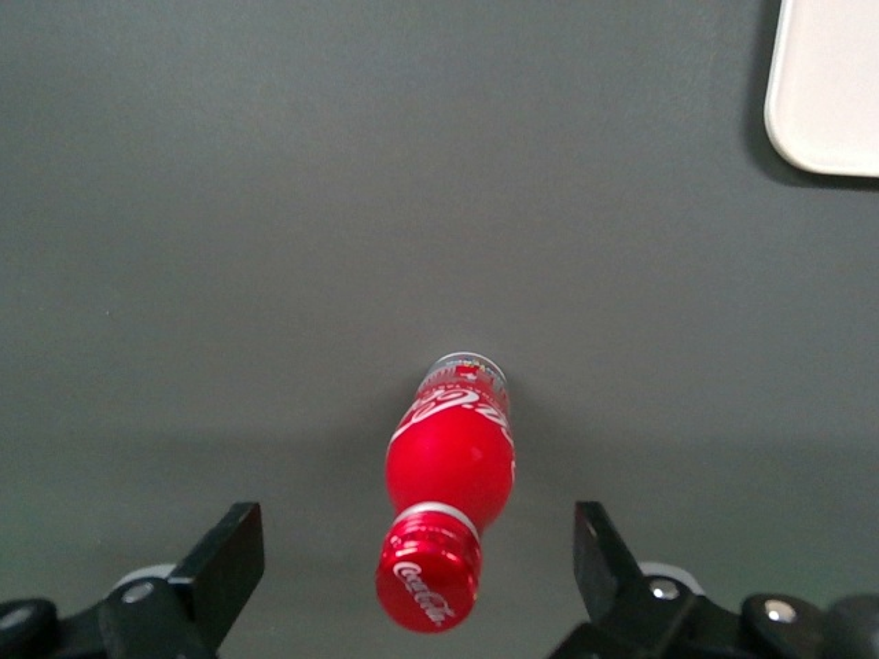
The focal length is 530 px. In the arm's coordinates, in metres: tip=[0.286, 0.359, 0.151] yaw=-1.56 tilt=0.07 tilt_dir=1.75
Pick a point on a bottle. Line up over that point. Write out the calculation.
Bottle: at (452, 466)
Going straight down, the gripper lands at: (425, 465)
Offset right in the image ≈ 0.010 m
Offset up in the image ≈ -0.001 m
Image right, in the arm's axes = (cos(yaw), sin(yaw)) = (cos(-1.56), sin(-1.56)) = (0.011, -1.000)
Image up, in the arm's axes = (-sin(yaw), cos(yaw)) = (1.000, 0.011)
Move = offset right * image right + offset up * image up = 0.010 * (0.011, -1.000) + (-0.001) * (1.000, 0.011) = (-0.001, -0.010) m
Goal = tip + move = (0.286, 0.359) + (-0.001, -0.010) = (0.285, 0.349) m
Length of the move = sqrt((-0.001)^2 + (-0.010)^2) = 0.010 m
Lined up before moving (within 0.02 m)? 0.010 < 0.02, so yes
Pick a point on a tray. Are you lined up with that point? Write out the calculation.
Tray: at (831, 95)
Going straight down, the gripper lands at: (425, 465)
Offset right in the image ≈ 0.207 m
Offset up in the image ≈ 0.154 m
Image right, in the arm's axes = (cos(yaw), sin(yaw)) = (cos(-1.56), sin(-1.56)) = (0.011, -1.000)
Image up, in the arm's axes = (-sin(yaw), cos(yaw)) = (1.000, 0.011)
Move = offset right * image right + offset up * image up = 0.207 * (0.011, -1.000) + 0.154 * (1.000, 0.011) = (0.156, -0.205) m
Goal = tip + move = (0.286, 0.359) + (0.156, -0.205) = (0.442, 0.154) m
Length of the move = sqrt(0.156^2 + (-0.205)^2) = 0.258 m
Lined up (within 0.02 m)? 0.258 >= 0.02, so no
